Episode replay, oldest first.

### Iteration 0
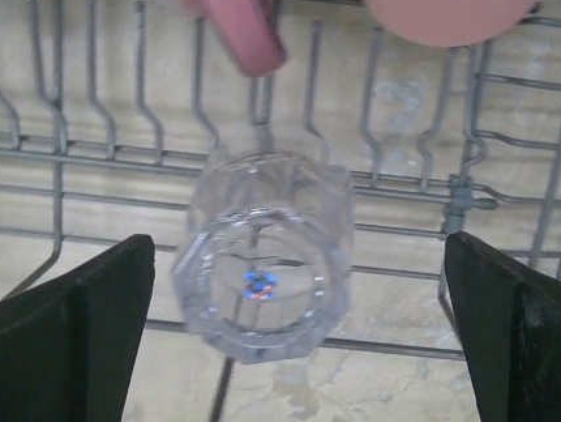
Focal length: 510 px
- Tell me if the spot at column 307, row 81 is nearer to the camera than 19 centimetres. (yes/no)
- No.
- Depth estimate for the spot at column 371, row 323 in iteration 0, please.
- 34.5 centimetres.

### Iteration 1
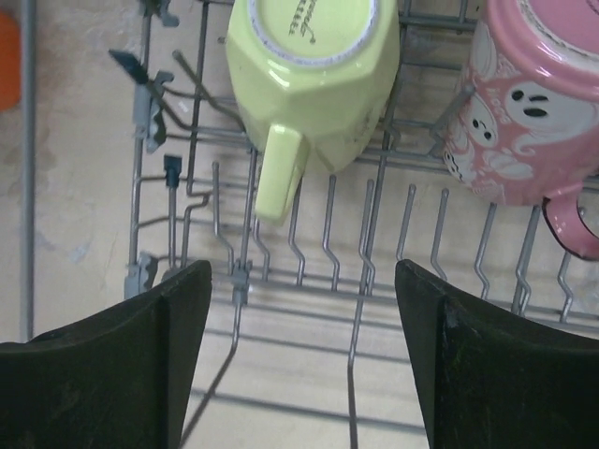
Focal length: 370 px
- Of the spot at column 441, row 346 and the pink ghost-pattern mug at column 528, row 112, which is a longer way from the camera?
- The pink ghost-pattern mug at column 528, row 112.
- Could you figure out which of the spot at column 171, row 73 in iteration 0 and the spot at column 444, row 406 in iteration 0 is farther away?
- The spot at column 444, row 406 in iteration 0.
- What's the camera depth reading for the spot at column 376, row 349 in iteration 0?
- 35.1 centimetres.
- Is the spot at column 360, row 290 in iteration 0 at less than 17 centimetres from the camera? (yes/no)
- No.
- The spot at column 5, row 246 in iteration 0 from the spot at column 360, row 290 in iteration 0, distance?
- 23.3 centimetres.
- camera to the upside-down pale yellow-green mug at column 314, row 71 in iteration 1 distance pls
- 13.2 centimetres.
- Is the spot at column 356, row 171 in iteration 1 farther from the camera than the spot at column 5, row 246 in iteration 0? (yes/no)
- No.
